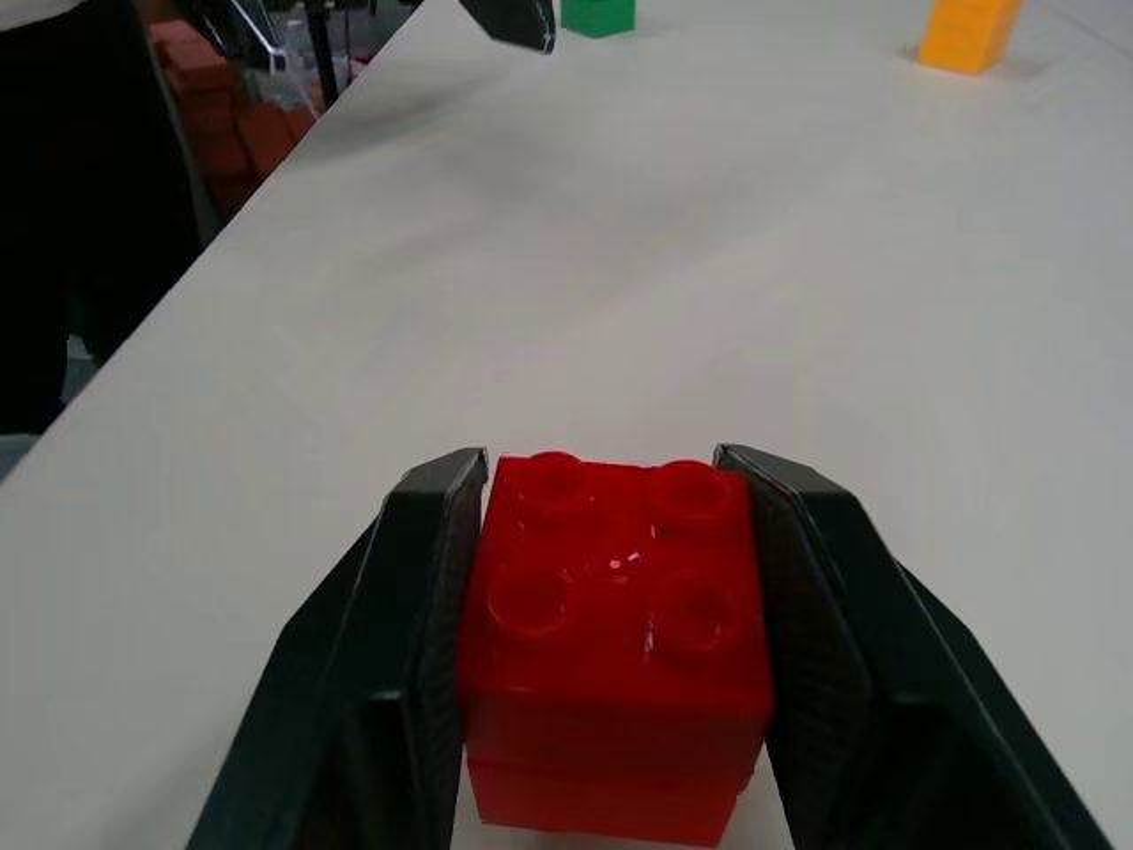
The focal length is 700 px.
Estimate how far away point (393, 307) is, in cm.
20.5
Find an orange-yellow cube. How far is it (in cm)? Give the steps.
Position in the image: (969, 30)
Endpoints: (926, 37), (1008, 37)
Apparent size = 1008 - 926 = 82 px
Real size ~ 3.9 cm
Distance from the camera = focal length * real size / apparent size = 700 * 3.9 / 82 = 33.3 cm
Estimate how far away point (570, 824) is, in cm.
8.7
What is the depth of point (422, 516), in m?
0.070
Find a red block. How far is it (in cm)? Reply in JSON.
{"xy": [615, 672], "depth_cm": 6.9}
